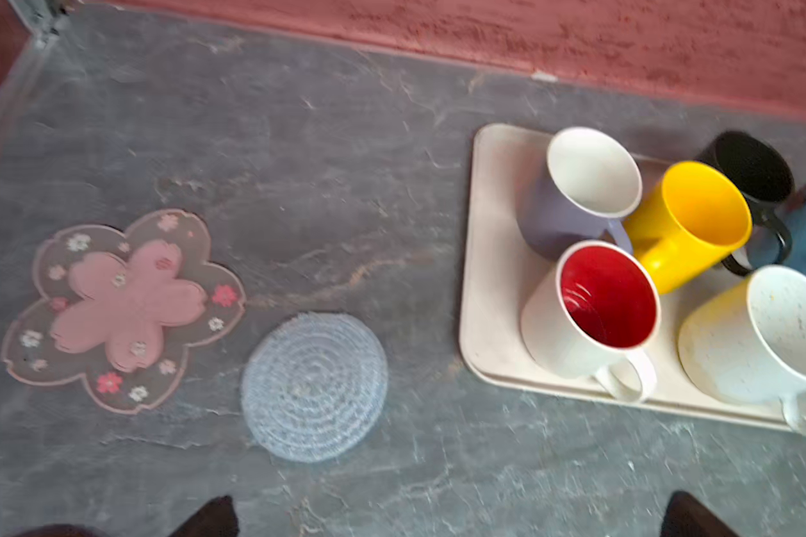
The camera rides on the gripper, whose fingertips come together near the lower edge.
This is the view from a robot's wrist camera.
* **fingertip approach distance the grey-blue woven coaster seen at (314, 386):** 20 centimeters
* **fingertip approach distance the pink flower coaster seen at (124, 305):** 23 centimeters
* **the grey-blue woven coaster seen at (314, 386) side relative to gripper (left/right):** left
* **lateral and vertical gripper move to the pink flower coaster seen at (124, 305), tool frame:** left: 24 centimeters, down: 8 centimeters
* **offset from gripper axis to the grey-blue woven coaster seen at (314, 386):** left: 10 centimeters, down: 13 centimeters
